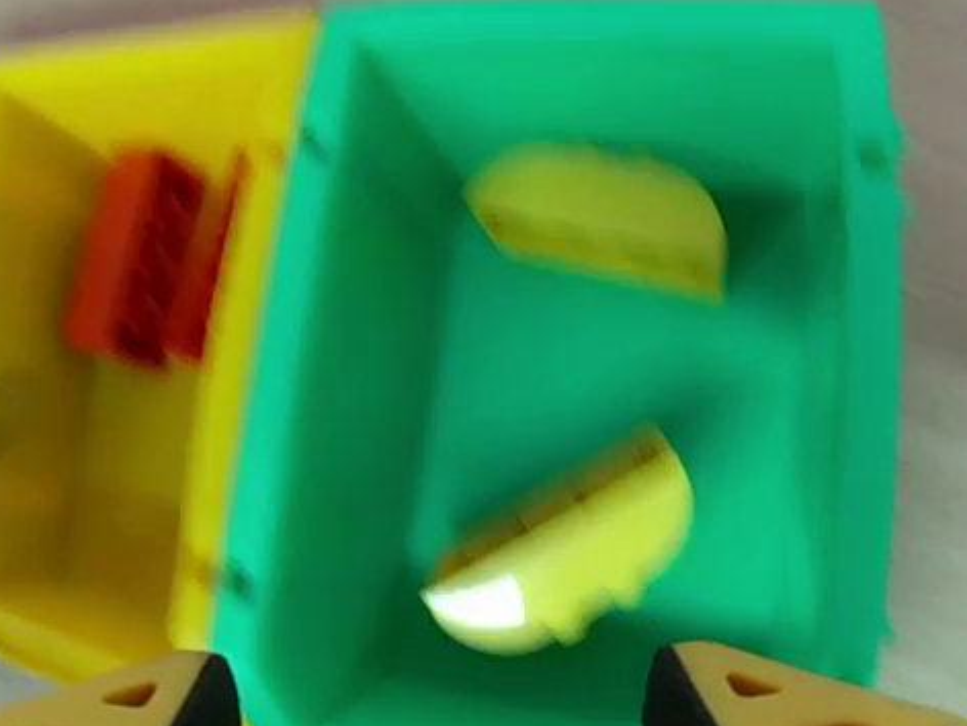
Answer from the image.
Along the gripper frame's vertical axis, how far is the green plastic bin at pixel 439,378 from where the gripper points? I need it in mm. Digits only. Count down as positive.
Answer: 48
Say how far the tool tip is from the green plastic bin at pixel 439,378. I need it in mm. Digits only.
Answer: 143
